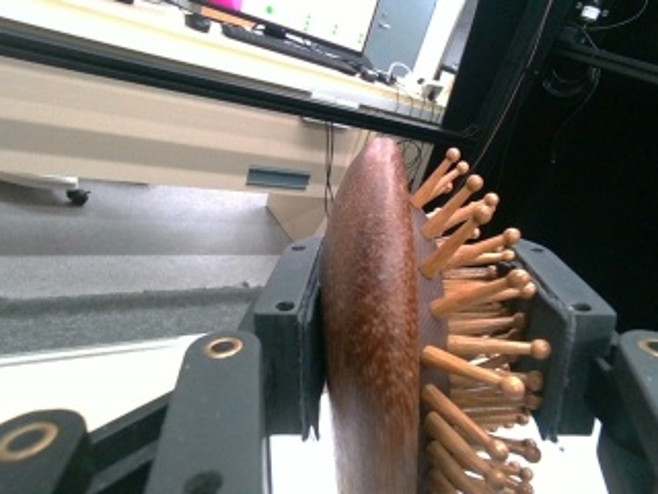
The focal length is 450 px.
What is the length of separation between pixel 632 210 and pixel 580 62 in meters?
0.434

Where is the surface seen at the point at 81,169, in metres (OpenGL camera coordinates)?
(-0.647, 0.203, -1.230)

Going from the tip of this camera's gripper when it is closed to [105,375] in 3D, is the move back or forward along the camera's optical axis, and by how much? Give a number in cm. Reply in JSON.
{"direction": "forward", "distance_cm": 25.2}

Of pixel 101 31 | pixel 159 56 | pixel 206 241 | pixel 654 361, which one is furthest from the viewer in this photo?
pixel 206 241

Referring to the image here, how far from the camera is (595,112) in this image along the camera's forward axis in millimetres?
1188

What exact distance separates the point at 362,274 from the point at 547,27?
135.9 centimetres

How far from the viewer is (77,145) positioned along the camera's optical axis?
1.188 meters

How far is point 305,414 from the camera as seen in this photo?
83 mm

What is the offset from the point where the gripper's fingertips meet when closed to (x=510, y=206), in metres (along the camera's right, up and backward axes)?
(0.576, 0.139, -1.300)

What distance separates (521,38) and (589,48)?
18.1 cm

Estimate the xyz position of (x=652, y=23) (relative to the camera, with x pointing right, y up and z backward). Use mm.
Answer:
(817, 564, -1049)

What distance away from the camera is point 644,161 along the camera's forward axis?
42.22 inches

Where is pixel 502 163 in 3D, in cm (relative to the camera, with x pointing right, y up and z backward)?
(53.2, 25.5, -132.2)

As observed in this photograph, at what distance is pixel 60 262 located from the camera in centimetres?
140.3

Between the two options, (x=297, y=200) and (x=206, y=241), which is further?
(x=297, y=200)

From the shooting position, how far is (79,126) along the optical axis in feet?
3.819

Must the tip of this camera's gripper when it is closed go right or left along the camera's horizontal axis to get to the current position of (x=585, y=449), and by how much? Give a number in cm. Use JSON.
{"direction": "right", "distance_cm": 22.7}

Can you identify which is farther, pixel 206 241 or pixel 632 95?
pixel 206 241

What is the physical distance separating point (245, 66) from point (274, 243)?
801mm

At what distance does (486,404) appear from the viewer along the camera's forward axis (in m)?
0.084

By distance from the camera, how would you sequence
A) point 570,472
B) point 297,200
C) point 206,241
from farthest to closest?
point 297,200
point 206,241
point 570,472

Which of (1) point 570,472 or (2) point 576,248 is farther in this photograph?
(2) point 576,248

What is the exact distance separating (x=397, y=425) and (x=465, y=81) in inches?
52.02

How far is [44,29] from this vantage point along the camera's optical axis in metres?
0.973

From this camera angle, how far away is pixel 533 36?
115.6 cm

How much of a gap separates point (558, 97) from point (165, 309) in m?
1.309

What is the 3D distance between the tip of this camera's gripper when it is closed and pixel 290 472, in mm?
257
